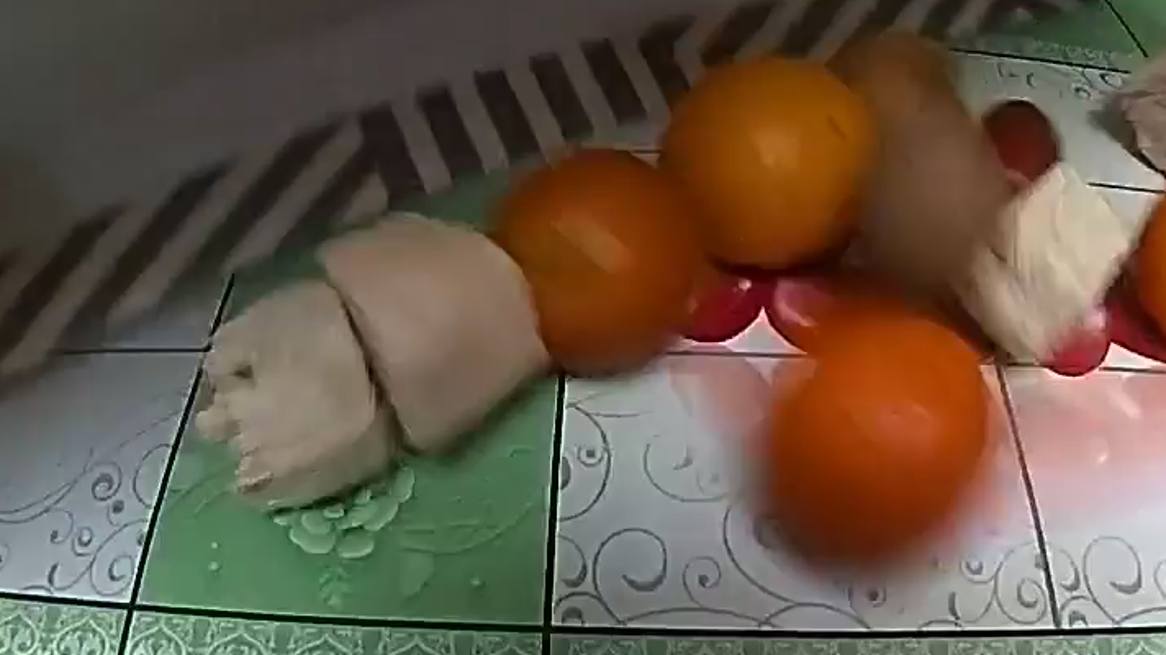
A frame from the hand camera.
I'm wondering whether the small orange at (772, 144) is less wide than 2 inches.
yes

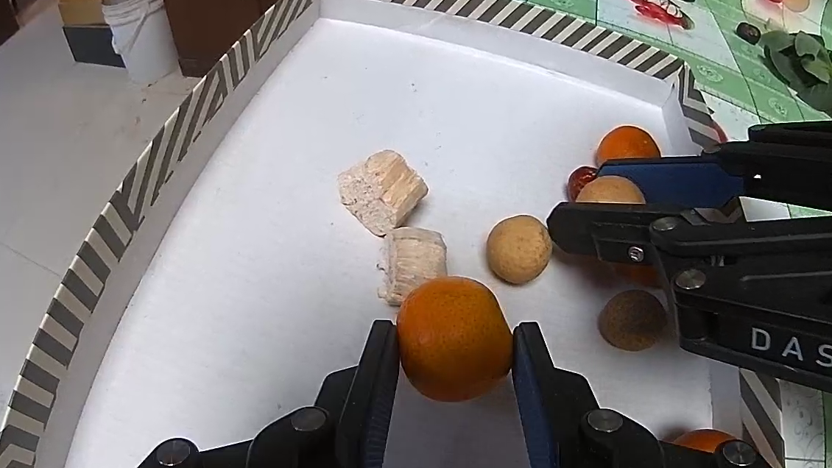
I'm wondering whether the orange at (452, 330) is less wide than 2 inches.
yes

